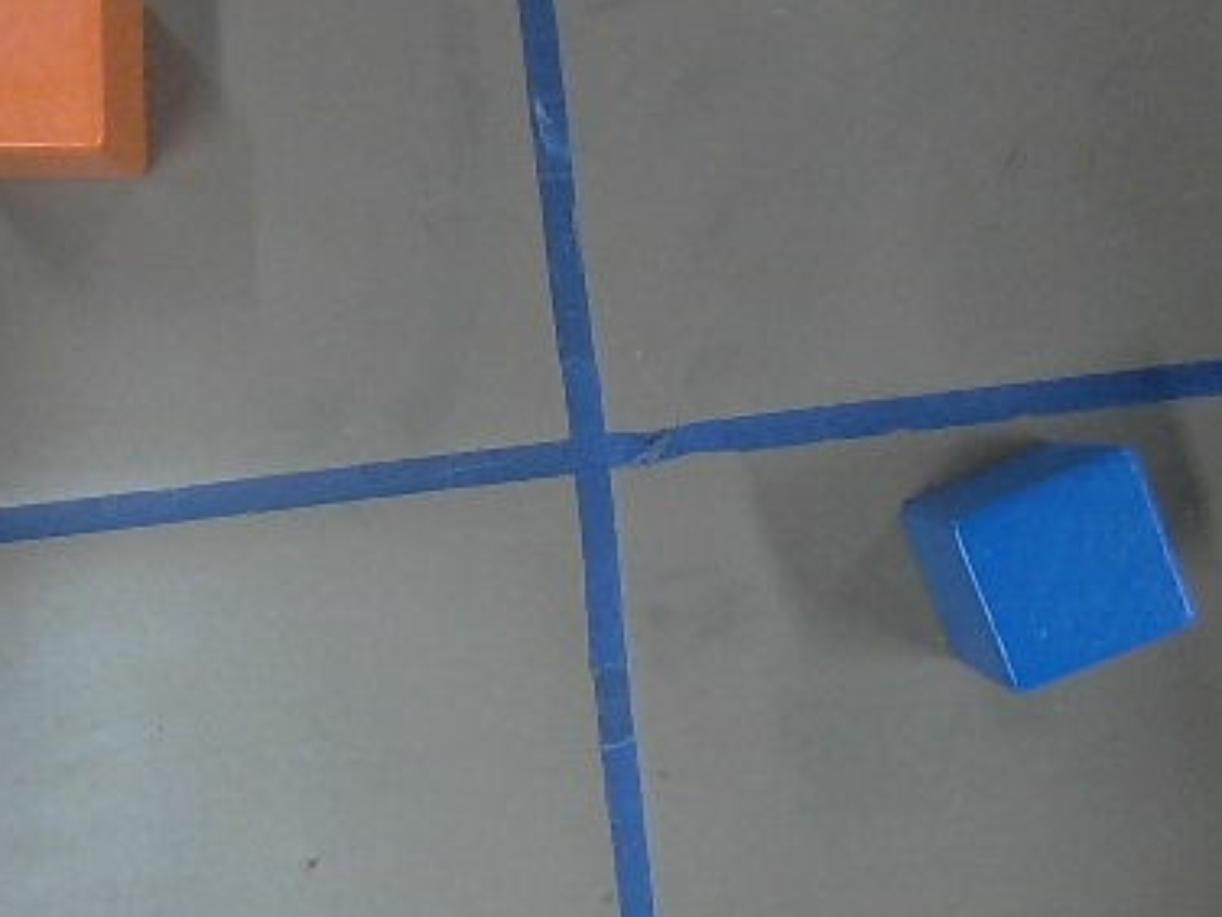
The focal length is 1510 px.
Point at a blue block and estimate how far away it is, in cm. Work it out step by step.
Position in the image: (1044, 554)
Edges: (938, 607), (1158, 519)
Apparent size = sqrt((1158 - 938)^2 + (607 - 519)^2) = 237 px
True size ≈ 6.0 cm
Depth = focal length * true size / apparent size = 1510 * 6.0 / 237 = 38.2 cm
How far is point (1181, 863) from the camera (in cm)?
44.1
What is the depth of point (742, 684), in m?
0.435
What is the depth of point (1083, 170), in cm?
41.4
